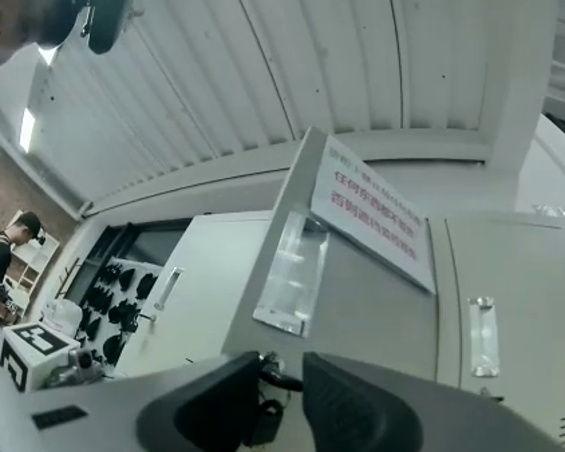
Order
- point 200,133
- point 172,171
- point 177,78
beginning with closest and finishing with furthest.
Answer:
point 177,78, point 200,133, point 172,171

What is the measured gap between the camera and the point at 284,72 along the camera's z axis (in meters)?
1.09

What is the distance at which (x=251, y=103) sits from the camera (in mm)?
1292

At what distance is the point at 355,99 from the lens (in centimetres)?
110.2

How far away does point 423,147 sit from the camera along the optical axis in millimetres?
1006

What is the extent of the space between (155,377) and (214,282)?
0.34 m

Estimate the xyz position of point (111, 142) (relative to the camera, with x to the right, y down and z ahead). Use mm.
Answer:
(-1909, -1008, 1832)

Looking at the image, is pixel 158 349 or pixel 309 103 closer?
pixel 158 349

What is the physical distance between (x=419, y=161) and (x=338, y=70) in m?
0.70

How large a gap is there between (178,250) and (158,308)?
0.532 feet

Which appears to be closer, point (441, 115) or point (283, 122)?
point (441, 115)

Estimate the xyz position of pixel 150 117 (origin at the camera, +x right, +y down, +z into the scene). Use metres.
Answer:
(-1.143, -0.992, 1.512)

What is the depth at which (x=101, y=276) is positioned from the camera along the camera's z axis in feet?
6.75

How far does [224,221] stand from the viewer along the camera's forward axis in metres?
0.51

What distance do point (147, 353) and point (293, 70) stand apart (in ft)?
4.72

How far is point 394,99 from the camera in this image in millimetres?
1021

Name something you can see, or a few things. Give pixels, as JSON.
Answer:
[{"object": "dark fob", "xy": [263, 421]}, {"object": "paper notice", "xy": [374, 217]}, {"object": "key", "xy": [277, 376]}]

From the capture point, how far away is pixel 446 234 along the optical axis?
278 millimetres
